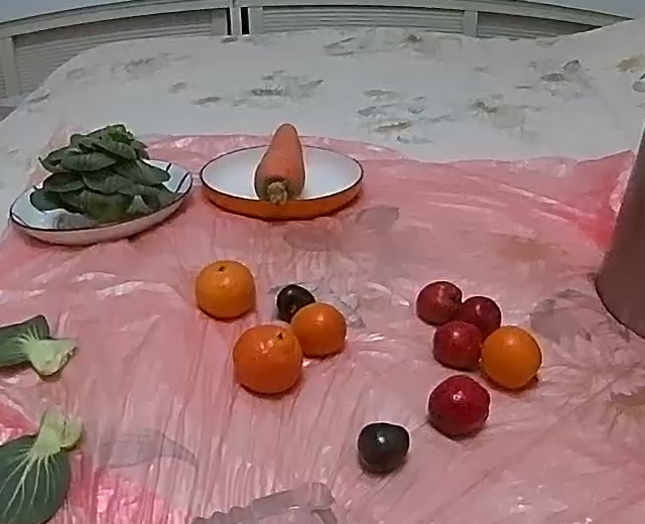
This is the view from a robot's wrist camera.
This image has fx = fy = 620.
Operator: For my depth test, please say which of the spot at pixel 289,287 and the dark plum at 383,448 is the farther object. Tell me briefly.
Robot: The spot at pixel 289,287, I'd say.
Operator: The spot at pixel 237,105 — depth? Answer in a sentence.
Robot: I'd say 93.7 cm.
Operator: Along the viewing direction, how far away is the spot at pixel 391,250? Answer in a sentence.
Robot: The depth is 53.7 cm.
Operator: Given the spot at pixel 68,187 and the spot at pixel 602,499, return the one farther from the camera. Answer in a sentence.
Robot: The spot at pixel 68,187 sits farther back.
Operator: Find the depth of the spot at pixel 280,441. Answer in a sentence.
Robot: It's about 34.0 cm away.
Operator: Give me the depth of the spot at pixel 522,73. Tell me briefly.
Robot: Maybe 125.1 cm.
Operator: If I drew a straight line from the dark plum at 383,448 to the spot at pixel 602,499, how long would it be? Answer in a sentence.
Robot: I get 12.5 cm.
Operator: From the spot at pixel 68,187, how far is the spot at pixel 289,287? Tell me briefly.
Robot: Straight line: 24.1 cm.
